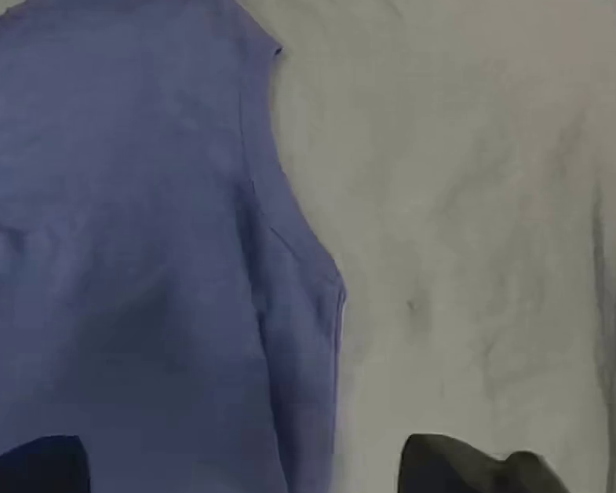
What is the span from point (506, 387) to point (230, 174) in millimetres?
174

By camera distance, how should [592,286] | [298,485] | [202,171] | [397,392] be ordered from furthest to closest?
[202,171]
[592,286]
[397,392]
[298,485]

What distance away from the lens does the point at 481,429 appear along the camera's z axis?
167 mm

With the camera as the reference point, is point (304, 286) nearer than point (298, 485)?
No

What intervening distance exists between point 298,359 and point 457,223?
105mm

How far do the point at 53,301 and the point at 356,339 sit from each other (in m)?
0.148

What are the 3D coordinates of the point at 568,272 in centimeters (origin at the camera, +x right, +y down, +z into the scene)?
(13.2, 1.2, 20.3)

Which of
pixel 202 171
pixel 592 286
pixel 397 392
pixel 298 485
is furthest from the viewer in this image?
pixel 202 171

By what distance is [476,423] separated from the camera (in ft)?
0.554

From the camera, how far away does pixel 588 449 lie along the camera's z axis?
159 millimetres

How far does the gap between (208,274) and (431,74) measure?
0.650 ft

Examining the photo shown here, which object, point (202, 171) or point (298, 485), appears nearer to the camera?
point (298, 485)

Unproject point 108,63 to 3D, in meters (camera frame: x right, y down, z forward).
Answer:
(-0.150, -0.144, 0.303)

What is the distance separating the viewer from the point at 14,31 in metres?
0.338

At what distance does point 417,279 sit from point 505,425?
0.076 meters

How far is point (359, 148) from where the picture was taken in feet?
0.805

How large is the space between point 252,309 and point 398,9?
27.1cm

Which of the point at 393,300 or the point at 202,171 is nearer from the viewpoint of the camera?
the point at 393,300

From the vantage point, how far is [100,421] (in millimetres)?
166

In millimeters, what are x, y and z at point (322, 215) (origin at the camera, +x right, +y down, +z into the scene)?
(7, -15, 223)

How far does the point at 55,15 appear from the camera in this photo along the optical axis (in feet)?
1.131

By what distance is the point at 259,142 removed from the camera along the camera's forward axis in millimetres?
250

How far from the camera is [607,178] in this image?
233mm
